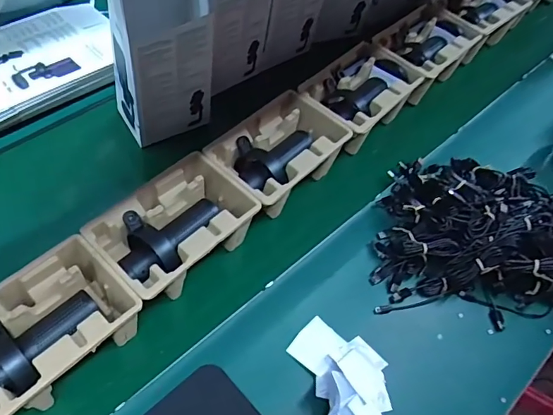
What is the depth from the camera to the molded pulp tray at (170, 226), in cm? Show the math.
Edge pixels: (123, 278), (238, 181)
True size across the view ≈ 22.7 cm
Size in pixels = √((238 − 123)² + (278 − 181)²) = 150 px
Focal length ≈ 450 px
Depth = focal length × true size / size in pixels = 450 × 22.7 / 150 = 68.1 cm
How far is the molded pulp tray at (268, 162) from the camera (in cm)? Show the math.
Edge pixels: (244, 183), (329, 110)
True size across the view ≈ 19.3 cm
Size in pixels = √((329 − 244)² + (183 − 110)²) = 112 px
Depth = focal length × true size / size in pixels = 450 × 19.3 / 112 = 77.5 cm
